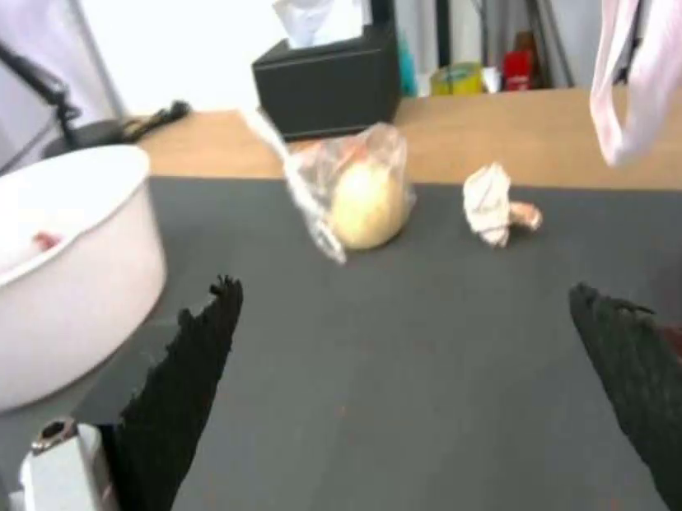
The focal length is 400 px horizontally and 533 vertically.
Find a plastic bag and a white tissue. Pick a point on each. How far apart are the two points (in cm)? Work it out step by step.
Plastic bag: at (353, 194), depth ≈ 37.0 cm
White tissue: at (325, 24), depth ≈ 62.0 cm
Offset across the image ≈ 25.3 cm
Depth offset = 62.0 − 37.0 = 25.0 cm
Straight-line distance = √(offset across the image² + depth offset²) = √(25.3² + 25.0²) = 35.6 cm
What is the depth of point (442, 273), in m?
0.35
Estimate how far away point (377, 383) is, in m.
0.29
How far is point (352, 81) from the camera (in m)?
0.59
